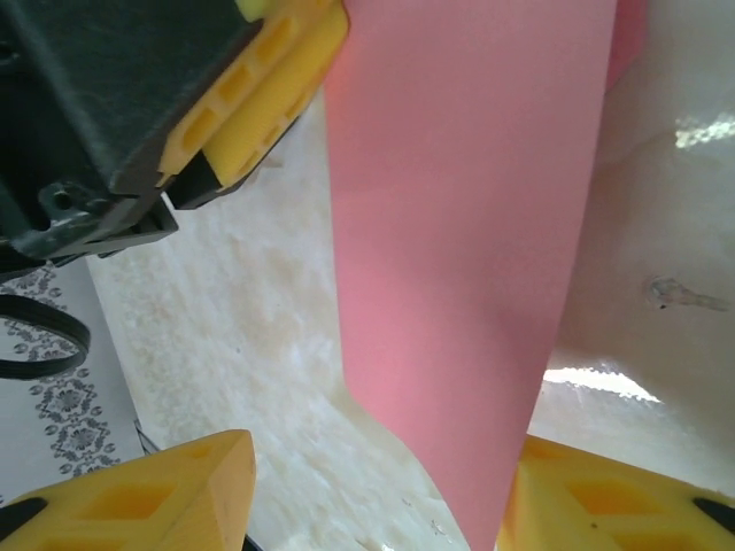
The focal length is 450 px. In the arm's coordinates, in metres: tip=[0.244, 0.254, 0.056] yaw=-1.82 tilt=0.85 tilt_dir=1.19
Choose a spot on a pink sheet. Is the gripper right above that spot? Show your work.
Pink sheet: at (461, 251)
Going straight down, the gripper lands at: (494, 373)
Gap right in the picture ≈ -0.014 m
Gap up in the picture ≈ 0.031 m
Picture right, in the arm's axes = (cos(yaw), sin(yaw)) = (cos(-1.82), sin(-1.82)) = (-0.247, -0.969)
Picture up, in the arm's axes = (-sin(yaw), cos(yaw)) = (0.969, -0.247)
Move = gap right * picture right + gap up * picture up = -0.014 * (-0.247, -0.969) + 0.031 * (0.969, -0.247) = (0.033, 0.006) m
Goal = tip + move = (0.244, 0.254) + (0.033, 0.006) = (0.277, 0.260) m
Distance to move = sqrt(0.033^2 + 0.006^2) = 0.034 m
Lined up (within 0.02 m)? 0.034 >= 0.02, so no
